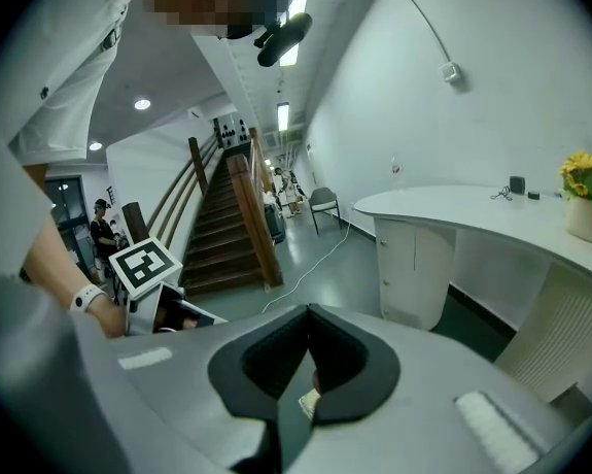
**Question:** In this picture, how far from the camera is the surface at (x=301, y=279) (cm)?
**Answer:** 161.9 cm

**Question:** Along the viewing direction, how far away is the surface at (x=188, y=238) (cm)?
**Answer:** 226.9 cm

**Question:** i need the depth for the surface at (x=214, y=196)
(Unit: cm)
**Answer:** 304.5 cm

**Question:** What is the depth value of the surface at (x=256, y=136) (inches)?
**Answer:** 116.5 in

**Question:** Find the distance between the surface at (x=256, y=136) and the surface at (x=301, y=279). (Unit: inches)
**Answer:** 120.9 in

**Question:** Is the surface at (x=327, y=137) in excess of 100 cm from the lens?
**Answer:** yep

